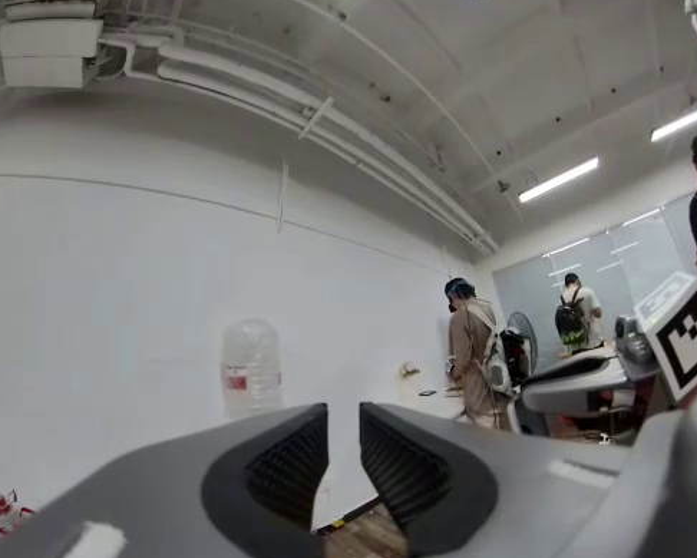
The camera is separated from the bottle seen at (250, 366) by 0.82 meters.
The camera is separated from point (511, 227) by 3.52 meters.
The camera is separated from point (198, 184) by 1.20 meters.
